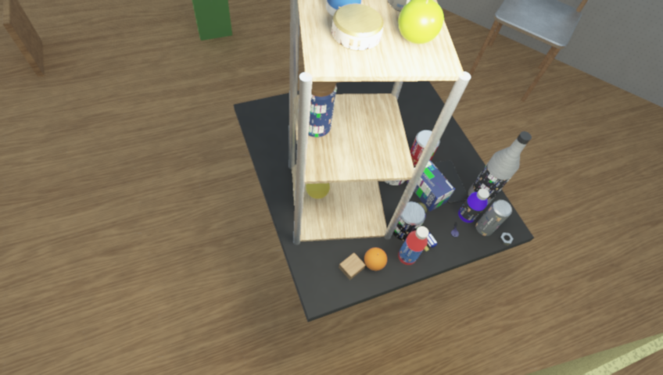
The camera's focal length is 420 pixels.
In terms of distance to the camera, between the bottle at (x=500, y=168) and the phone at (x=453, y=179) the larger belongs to the phone.
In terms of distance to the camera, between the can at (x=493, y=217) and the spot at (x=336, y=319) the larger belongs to the spot at (x=336, y=319).
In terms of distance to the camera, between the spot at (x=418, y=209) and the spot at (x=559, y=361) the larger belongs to the spot at (x=559, y=361).
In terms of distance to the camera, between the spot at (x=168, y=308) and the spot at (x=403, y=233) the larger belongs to the spot at (x=168, y=308).
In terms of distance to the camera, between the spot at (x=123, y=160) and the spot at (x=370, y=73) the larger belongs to the spot at (x=123, y=160).
